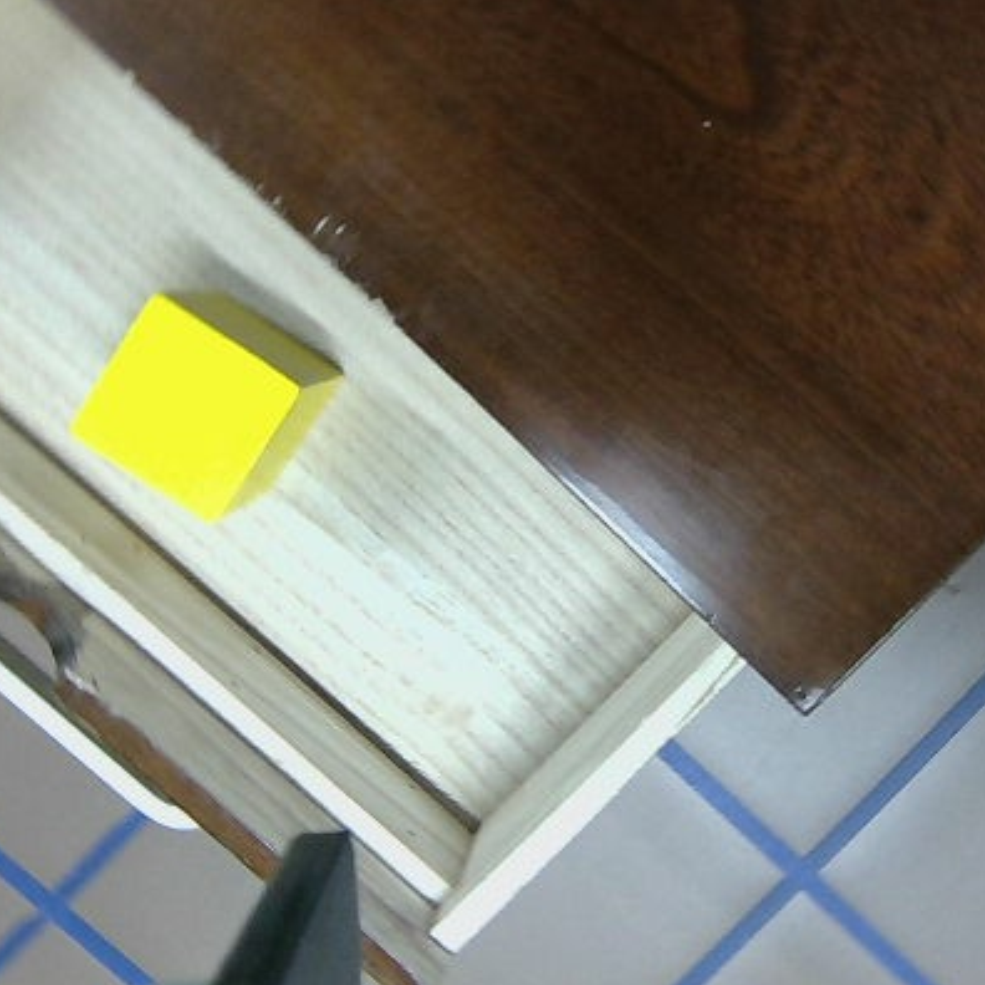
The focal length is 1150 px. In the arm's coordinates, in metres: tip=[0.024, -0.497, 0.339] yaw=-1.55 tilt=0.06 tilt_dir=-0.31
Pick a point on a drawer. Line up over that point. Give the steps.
Drawer: at (411, 650)
Spot straight below the gripper: (638, 571)
Gap right in the image ≈ -0.077 m
Gap up in the image ≈ -0.026 m
Image right, in the arm's axes = (cos(yaw), sin(yaw)) = (cos(-1.55), sin(-1.55)) = (0.021, -1.000)
Image up, in the arm's axes = (-sin(yaw), cos(yaw)) = (1.000, 0.021)
Move = gap right × image right + gap up × image up = -0.077 × (0.021, -1.000) + (-0.026) × (1.000, 0.021) = (-0.028, 0.076) m
Target = tip + move = (0.024, -0.497) + (-0.028, 0.076) = (-0.004, -0.421) m
Length of the move = √((-0.028)² + 0.076²) = 0.081 m
Lined up to begin with (within 0.02 m)? 0.081 ≥ 0.02, so no
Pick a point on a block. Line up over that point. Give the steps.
Block: at (207, 396)
Spot straight below the gripper: (638, 571)
Gap right in the image ≈ -0.124 m
Gap up in the image ≈ 0.063 m
Image right, in the arm's axes = (cos(yaw), sin(yaw)) = (cos(-1.55), sin(-1.55)) = (0.021, -1.000)
Image up, in the arm's axes = (-sin(yaw), cos(yaw)) = (1.000, 0.021)
Move = gap right × image right + gap up × image up = -0.124 × (0.021, -1.000) + 0.063 × (1.000, 0.021) = (0.060, 0.125) m
Target = tip + move = (0.024, -0.497) + (0.060, 0.125) = (0.084, -0.372) m
Length of the move = √(0.060² + 0.125²) = 0.139 m
Lined up to begin with (within 0.02 m)? 0.139 ≥ 0.02, so no
